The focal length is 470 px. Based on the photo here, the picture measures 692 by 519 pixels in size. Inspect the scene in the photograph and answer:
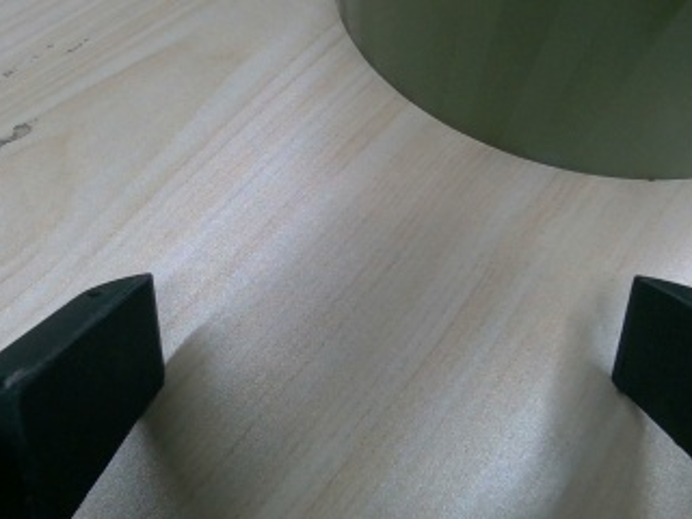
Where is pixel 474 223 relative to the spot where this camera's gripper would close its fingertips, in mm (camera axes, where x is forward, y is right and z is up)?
(3, 22, 16)

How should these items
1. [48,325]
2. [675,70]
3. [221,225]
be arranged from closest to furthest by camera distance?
[48,325] < [675,70] < [221,225]

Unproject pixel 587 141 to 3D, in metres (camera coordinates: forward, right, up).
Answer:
(0.112, 0.058, 0.028)

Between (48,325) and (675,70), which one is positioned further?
(675,70)

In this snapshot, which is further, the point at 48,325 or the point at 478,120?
the point at 478,120

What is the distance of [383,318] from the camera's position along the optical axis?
105 millimetres

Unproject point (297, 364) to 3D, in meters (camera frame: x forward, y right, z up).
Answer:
(0.101, -0.010, -0.022)

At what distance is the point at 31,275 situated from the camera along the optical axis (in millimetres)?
109

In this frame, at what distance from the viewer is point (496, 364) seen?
0.101 metres

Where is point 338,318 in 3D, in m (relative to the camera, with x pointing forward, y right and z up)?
(0.105, -0.002, -0.013)

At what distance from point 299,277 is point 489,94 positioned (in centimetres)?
6.3

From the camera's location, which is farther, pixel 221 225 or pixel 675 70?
pixel 221 225

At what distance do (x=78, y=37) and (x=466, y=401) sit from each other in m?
0.154

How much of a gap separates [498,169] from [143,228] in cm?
9.1

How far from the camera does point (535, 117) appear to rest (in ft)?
0.364

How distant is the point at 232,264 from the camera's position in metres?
0.111

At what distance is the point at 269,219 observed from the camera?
0.382 feet

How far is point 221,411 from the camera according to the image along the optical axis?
9.6cm

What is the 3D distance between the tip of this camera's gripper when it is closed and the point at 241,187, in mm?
45

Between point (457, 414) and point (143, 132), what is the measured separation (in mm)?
108

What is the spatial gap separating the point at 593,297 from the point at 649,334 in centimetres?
2.9

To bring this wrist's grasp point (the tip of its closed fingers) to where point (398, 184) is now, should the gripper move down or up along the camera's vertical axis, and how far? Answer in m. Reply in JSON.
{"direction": "up", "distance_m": 0.027}

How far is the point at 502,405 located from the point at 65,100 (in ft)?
0.461

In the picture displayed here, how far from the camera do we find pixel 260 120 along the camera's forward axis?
13.1cm

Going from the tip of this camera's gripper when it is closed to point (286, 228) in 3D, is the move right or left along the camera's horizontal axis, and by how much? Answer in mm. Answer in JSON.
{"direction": "left", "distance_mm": 24}

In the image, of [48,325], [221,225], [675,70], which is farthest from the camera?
[221,225]

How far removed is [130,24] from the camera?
148 mm
